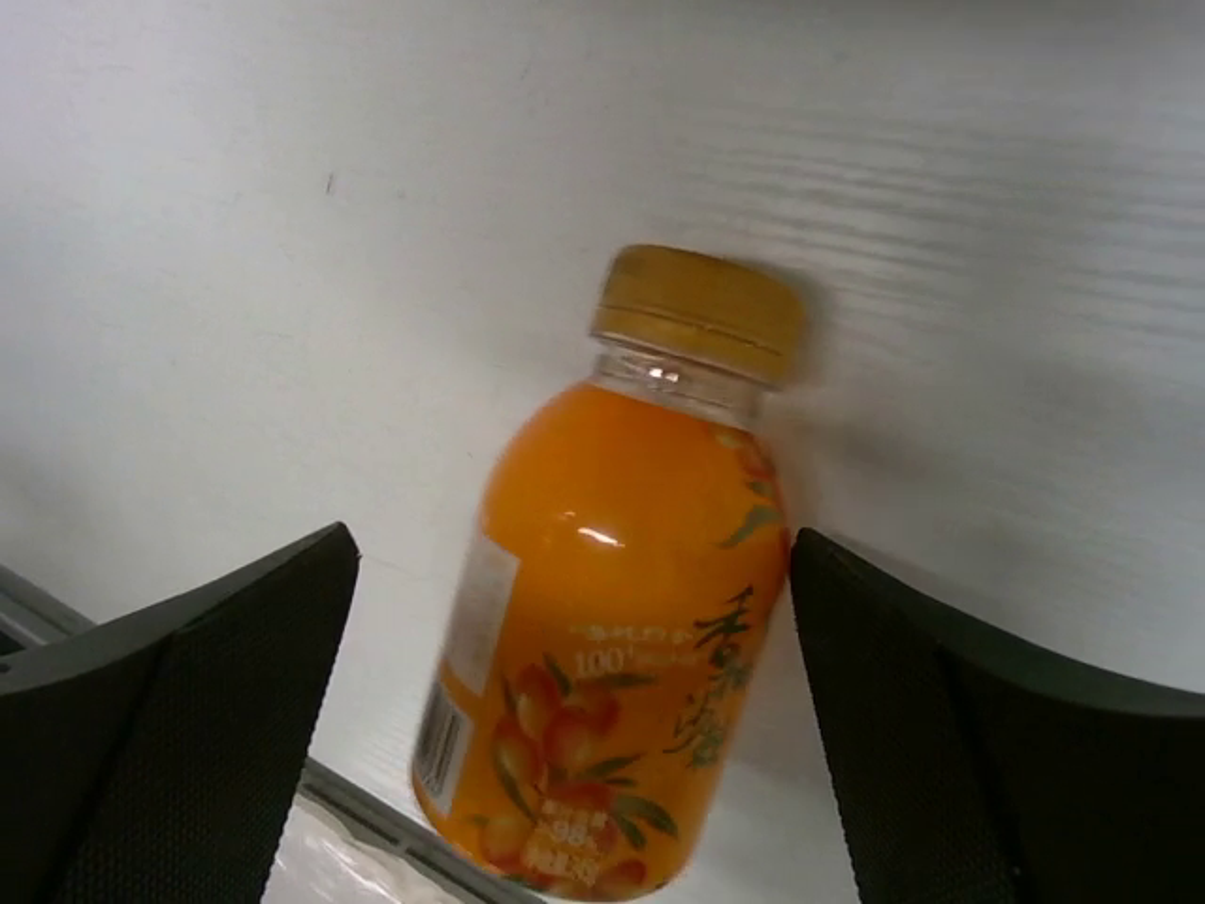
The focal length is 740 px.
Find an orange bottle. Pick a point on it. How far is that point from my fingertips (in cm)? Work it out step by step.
Where the fingertips would meet: pixel (571, 545), depth ≈ 14.9 cm
Orange bottle: pixel (626, 565), depth ≈ 12.1 cm
Forward = object depth - fingertip depth = 12.1 - 14.9 = -2.8 cm
Right of the fingertips ≈ 1.0 cm
Down from the fingertips ≈ 0.0 cm
Distance = √(forward² + right² + down²) = √((-2.8)² + 1.0² + 0.0²) = 3.0 cm
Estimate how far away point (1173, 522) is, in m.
0.132
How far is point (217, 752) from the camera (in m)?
0.100
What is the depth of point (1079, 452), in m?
0.136
